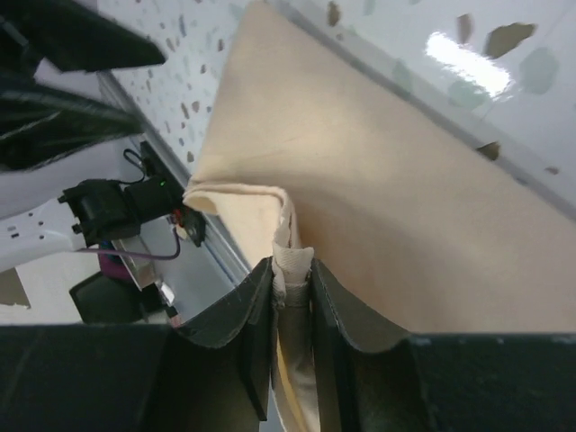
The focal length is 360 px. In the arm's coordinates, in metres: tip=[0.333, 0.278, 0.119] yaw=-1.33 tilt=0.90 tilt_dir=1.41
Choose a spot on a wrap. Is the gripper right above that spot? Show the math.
Wrap: at (387, 207)
Where the gripper would land: (372, 220)
Error right in the image ≈ 0.005 m
Error up in the image ≈ 0.008 m
Image right, in the arm's axes = (cos(yaw), sin(yaw)) = (cos(-1.33), sin(-1.33)) = (0.238, -0.971)
Image up, in the arm's axes = (-sin(yaw), cos(yaw)) = (0.971, 0.238)
Move = error right × image right + error up × image up = 0.005 × (0.238, -0.971) + 0.008 × (0.971, 0.238) = (0.009, -0.003) m
New position = tip + move = (0.333, 0.278) + (0.009, -0.003) = (0.342, 0.275) m
Length of the move = √(0.009² + (-0.003)²) = 0.009 m
Lined up (within 0.02 m)? 0.009 < 0.02, so yes
